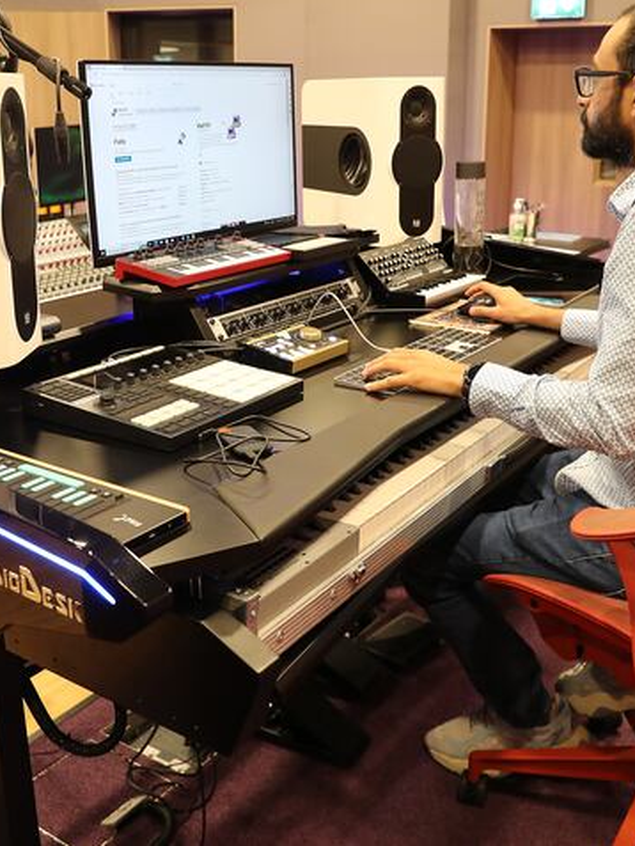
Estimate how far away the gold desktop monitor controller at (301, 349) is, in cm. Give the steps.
Opposite edges: (253, 364), (348, 339)
True span across the line of sight: about 17.8 cm
Span in the image = sqrt((348 - 253)^2 + (364 - 339)^2) = 98 px
Focal length: about 980 px
Depth = focal length * true span / span in the image = 980 * 17.8 / 98 = 178.0 cm
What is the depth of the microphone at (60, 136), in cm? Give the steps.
Opposite edges: (59, 108), (62, 165)
True span across the line of sight: about 9.4 cm
Span in the image = sqrt((62 - 59)^2 + (165 - 108)^2) = 57 px
Depth = focal length * true span / span in the image = 980 * 9.4 / 57 = 161.6 cm
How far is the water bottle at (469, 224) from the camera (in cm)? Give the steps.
Opposite edges: (470, 160), (467, 272)
True span across the line of sight: about 29.4 cm
Span in the image = sqrt((470 - 467)^2 + (272 - 160)^2) = 112 px
Depth = focal length * true span / span in the image = 980 * 29.4 / 112 = 257.2 cm
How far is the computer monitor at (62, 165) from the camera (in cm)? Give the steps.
Opposite edges: (50, 126), (55, 205)
True span across the line of sight: about 16.9 cm
Span in the image = sqrt((55 - 50)^2 + (205 - 126)^2) = 79 px
Depth = focal length * true span / span in the image = 980 * 16.9 / 79 = 209.6 cm
